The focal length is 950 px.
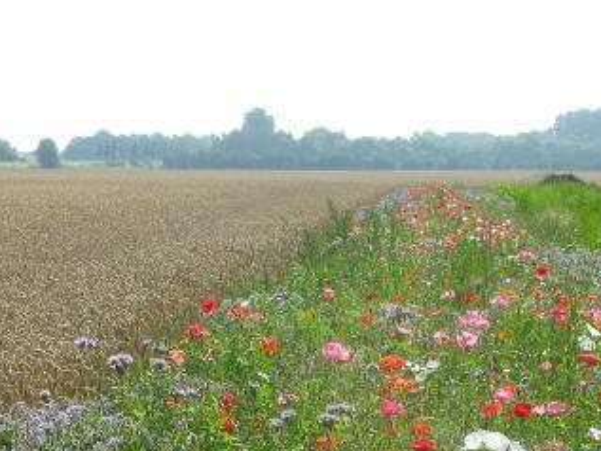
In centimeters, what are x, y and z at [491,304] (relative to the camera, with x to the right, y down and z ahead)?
(157, 64, 772)

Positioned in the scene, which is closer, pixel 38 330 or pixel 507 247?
pixel 38 330

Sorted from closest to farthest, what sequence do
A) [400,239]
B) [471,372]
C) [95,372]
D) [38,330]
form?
[471,372] < [95,372] < [38,330] < [400,239]

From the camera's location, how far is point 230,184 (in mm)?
68573

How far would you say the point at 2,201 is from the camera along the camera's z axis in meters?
38.7

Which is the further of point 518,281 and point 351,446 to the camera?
point 518,281

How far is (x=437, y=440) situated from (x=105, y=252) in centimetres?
1424

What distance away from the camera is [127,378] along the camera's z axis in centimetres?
731

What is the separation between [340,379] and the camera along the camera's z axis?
5822 mm

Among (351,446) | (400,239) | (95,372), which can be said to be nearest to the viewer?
(351,446)

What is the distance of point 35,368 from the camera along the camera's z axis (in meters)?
8.06

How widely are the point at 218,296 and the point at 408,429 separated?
724 cm

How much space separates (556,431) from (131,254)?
13255 millimetres

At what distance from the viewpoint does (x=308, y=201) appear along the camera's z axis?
3958 cm

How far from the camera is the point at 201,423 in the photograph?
5399mm

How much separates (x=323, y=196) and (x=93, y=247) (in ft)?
88.4

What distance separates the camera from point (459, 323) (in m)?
6.65

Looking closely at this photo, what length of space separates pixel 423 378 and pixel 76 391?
3245mm

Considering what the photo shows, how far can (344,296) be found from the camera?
9.38 meters

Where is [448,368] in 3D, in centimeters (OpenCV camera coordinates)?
(96, 93, 614)

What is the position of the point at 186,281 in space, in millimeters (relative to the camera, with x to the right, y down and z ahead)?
(-1567, 772, 13270)

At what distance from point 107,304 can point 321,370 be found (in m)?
5.46
